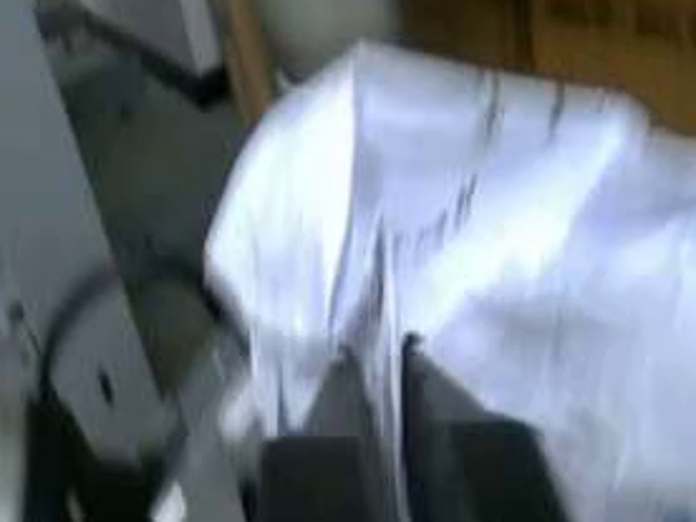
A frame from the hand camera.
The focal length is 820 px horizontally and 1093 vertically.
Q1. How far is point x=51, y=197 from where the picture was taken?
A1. Somewhere near 48.2 cm.

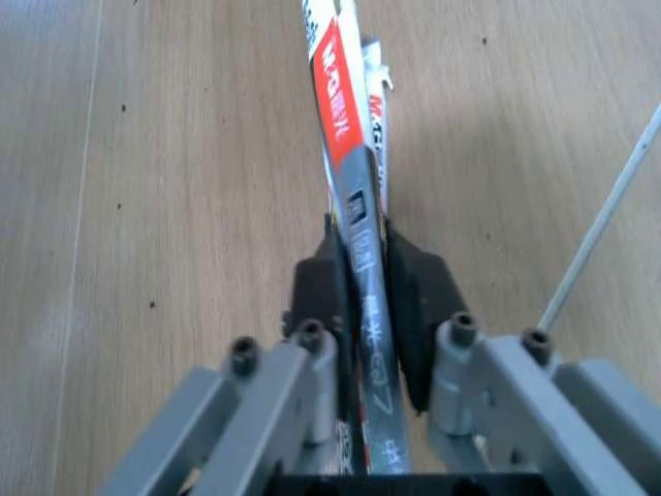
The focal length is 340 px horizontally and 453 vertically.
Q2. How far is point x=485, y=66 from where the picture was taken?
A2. Somewhere near 14.5 cm.

